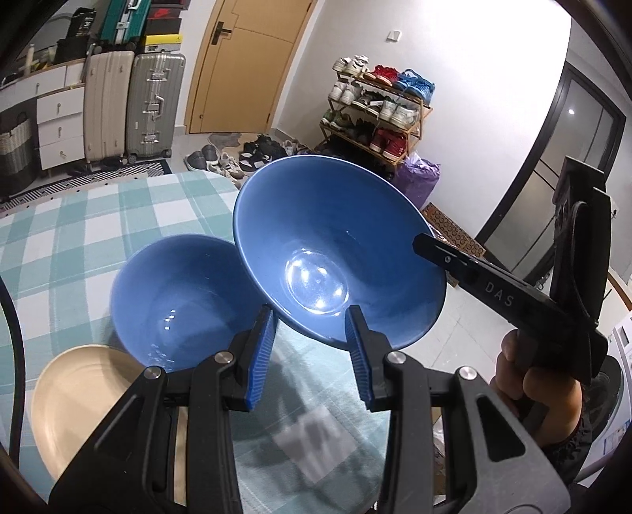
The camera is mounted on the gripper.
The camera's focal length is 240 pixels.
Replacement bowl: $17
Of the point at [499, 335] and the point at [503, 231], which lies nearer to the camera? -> The point at [499, 335]
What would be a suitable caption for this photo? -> A hand-held gripper lifts a blue bowl above a checked tablecloth, with shoes and suitcases in the background.
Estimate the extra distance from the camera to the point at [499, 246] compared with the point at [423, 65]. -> Approx. 0.45 m
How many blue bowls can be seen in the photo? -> There are two blue bowls.
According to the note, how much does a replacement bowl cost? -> A replacement bowl costs $17.
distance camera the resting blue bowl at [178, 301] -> Approx. 0.32 m
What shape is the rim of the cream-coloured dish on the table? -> The cream-coloured dish has a round rim.
